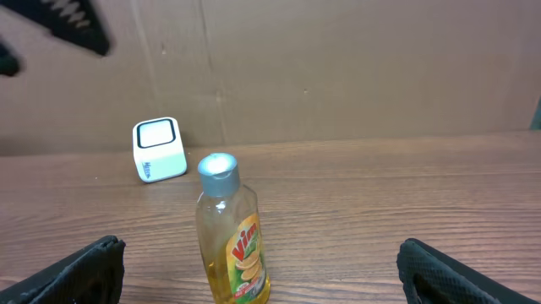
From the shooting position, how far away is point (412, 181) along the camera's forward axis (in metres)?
0.45

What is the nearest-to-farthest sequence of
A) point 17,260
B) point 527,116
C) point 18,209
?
point 17,260, point 18,209, point 527,116

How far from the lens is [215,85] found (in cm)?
60.3

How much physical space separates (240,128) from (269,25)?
23.1 centimetres

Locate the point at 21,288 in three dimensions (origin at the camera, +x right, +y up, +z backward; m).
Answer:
(-0.055, -0.030, -0.060)

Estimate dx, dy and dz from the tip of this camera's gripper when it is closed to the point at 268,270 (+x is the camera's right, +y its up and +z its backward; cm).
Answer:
(0.0, -10.3, -22.0)

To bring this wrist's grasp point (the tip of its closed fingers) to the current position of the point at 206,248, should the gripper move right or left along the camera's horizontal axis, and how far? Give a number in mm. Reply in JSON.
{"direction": "left", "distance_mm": 51}

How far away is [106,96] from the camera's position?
64.2 centimetres

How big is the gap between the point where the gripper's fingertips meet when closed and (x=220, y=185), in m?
0.12

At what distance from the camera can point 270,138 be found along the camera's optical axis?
645mm

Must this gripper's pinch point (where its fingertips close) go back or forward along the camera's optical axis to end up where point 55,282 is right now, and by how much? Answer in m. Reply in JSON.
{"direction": "back", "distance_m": 0.030}

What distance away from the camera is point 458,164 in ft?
1.59

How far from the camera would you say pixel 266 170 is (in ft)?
1.74

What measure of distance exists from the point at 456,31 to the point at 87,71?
77.3 centimetres

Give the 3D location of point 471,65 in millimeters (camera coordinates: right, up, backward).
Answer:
(398, 168, -532)

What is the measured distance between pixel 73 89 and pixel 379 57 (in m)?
0.69

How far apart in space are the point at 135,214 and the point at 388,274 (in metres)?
0.37

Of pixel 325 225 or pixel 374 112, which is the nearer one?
pixel 325 225

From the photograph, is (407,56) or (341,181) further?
(407,56)

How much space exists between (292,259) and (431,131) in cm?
46.4

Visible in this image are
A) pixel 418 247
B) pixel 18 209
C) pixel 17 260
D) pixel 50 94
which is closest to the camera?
pixel 418 247

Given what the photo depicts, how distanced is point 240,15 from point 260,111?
200 millimetres

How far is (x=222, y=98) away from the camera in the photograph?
0.61 m

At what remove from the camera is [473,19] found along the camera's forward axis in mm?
498

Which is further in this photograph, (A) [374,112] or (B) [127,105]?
(B) [127,105]

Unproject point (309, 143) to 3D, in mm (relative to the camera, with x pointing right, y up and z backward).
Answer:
(95, 18, -625)

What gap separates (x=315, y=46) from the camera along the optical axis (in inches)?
21.50
